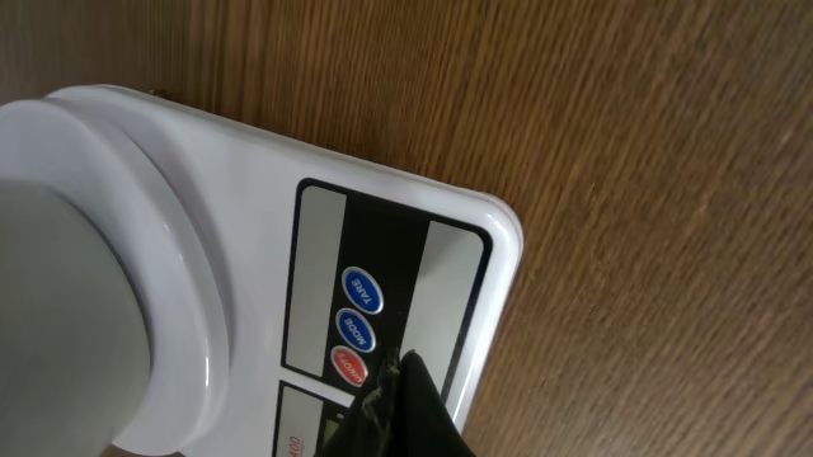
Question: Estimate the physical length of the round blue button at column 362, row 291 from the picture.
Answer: Around 1.5 centimeters

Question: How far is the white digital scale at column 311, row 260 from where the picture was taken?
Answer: Around 12.3 centimeters

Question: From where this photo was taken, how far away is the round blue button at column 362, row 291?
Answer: Around 12.1 centimeters

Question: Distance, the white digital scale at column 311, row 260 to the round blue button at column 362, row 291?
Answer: Around 1.8 centimeters

